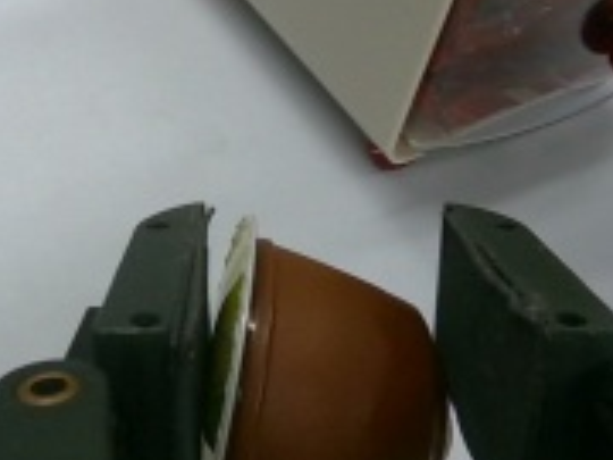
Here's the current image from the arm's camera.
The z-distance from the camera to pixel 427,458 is 9.4 centimetres.
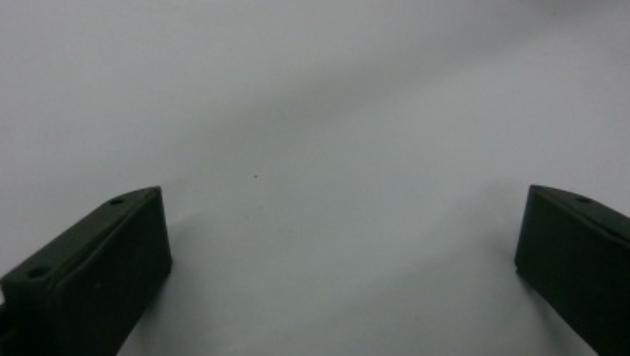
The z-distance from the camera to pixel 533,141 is 11.4 centimetres.
